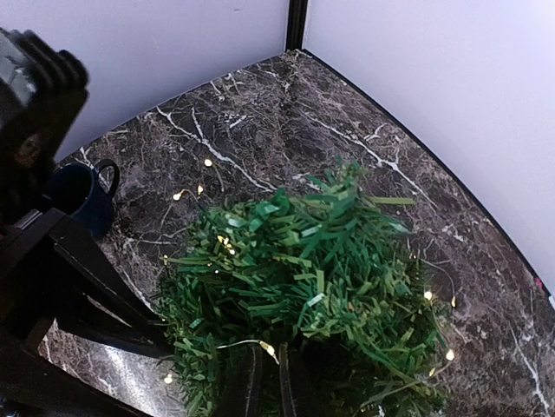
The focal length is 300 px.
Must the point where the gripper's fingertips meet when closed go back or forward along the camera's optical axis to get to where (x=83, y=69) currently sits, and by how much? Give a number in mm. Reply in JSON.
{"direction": "back", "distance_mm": 35}

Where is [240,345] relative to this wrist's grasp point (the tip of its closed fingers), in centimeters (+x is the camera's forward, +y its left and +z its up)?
(0.9, 1.1, 0.1)

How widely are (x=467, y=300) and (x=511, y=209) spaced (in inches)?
7.67

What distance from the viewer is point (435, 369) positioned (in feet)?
1.028

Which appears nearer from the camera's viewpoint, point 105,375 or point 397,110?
point 105,375

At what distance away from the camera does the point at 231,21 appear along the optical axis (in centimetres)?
51.4

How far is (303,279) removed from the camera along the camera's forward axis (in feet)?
0.304

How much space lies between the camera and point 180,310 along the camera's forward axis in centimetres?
11.5

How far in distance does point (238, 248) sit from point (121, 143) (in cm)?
45.8

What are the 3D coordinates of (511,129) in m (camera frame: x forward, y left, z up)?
(0.344, -0.376, 0.125)

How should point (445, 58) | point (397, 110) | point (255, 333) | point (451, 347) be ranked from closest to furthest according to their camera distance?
point (255, 333), point (451, 347), point (445, 58), point (397, 110)

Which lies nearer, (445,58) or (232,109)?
(445,58)

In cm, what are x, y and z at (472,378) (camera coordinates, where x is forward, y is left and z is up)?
(30.3, -28.5, -23.7)

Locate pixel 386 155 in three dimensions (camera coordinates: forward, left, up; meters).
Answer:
(0.474, -0.199, 0.091)

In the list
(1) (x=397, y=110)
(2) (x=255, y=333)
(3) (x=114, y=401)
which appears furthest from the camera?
(1) (x=397, y=110)

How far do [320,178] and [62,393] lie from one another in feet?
1.373

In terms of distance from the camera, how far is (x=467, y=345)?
0.327 metres

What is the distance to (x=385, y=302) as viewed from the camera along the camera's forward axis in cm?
9.1

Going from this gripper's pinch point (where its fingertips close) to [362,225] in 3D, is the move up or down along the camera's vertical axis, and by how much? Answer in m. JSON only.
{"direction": "up", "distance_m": 0.047}

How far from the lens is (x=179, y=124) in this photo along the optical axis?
48.7 cm

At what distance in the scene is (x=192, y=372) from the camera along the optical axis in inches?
4.05

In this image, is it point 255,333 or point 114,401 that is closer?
point 114,401

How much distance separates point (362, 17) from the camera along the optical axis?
0.470 m

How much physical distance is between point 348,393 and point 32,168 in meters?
0.127

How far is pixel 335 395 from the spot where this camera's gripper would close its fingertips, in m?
0.030

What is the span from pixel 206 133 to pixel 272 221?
0.426 meters

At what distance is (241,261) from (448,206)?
0.455 m
